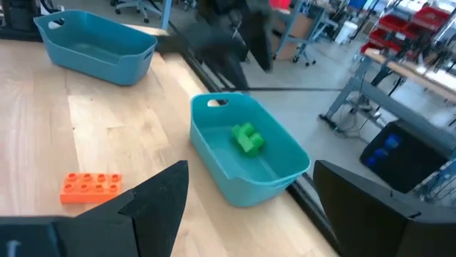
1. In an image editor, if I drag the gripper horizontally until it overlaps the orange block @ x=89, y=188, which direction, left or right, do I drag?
left
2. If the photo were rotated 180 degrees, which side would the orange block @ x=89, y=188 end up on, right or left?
right
